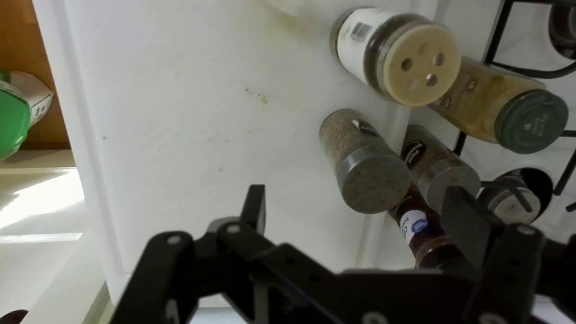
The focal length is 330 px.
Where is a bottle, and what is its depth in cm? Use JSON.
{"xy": [498, 105], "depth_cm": 22.6}
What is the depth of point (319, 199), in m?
0.318
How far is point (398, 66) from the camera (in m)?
0.159
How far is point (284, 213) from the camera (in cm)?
32.3
